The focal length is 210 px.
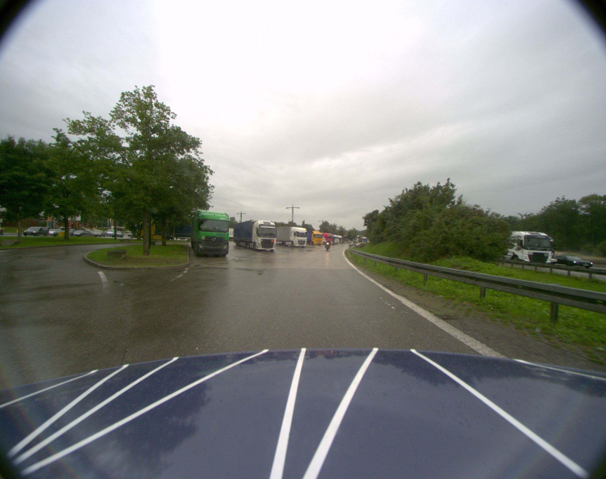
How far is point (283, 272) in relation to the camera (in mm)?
10641

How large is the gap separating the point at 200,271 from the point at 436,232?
1219 cm

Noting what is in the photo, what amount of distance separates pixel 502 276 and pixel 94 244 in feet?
122

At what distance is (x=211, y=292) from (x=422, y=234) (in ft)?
35.1

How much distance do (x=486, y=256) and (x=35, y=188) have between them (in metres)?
36.5

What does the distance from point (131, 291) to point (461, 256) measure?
42.9 feet

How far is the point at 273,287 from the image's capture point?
7.50 meters

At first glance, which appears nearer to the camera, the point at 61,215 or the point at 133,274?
the point at 133,274

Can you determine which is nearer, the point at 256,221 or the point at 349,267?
the point at 349,267

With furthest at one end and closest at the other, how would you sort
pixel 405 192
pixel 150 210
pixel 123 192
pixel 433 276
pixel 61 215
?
pixel 61 215, pixel 405 192, pixel 150 210, pixel 123 192, pixel 433 276

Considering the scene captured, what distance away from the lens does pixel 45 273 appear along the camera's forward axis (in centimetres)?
943

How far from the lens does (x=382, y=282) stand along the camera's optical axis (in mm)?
8183

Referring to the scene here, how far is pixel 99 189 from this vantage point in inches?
436

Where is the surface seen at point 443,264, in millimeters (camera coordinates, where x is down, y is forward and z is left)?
(1014, 9744, -6359)

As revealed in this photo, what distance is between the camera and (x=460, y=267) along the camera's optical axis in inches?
347

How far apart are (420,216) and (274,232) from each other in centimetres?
1780

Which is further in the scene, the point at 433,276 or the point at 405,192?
the point at 405,192

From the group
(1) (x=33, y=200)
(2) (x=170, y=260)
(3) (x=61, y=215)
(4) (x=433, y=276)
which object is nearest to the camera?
(4) (x=433, y=276)

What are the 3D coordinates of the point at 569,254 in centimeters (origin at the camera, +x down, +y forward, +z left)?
(373, 6553, -8168)

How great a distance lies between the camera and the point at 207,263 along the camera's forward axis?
14827 mm

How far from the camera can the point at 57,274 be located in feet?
31.0

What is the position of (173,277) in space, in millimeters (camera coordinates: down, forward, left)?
(1558, 9178, 5655)

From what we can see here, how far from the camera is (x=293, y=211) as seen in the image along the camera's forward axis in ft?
178
